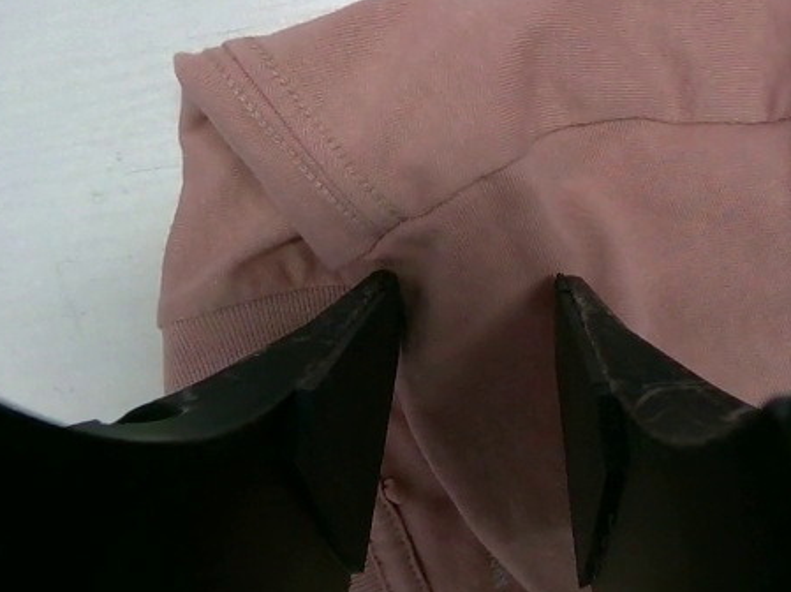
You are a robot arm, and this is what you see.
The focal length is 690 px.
- Is the fingertip distance to the pink cloth at pixel 788,131 shorter than 3 centimeters? Yes or no?
- no
